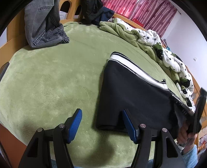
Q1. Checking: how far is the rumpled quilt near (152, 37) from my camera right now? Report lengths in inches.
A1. ~23.4 inches.

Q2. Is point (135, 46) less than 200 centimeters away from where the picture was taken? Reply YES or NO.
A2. YES.

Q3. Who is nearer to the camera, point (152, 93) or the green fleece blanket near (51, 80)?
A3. The green fleece blanket near (51, 80).

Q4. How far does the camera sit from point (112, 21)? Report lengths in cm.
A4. ~69.9 centimeters.

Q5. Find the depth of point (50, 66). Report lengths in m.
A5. ~0.162 meters.

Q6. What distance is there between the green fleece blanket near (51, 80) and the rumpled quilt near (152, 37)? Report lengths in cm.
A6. ~96.5 centimeters.

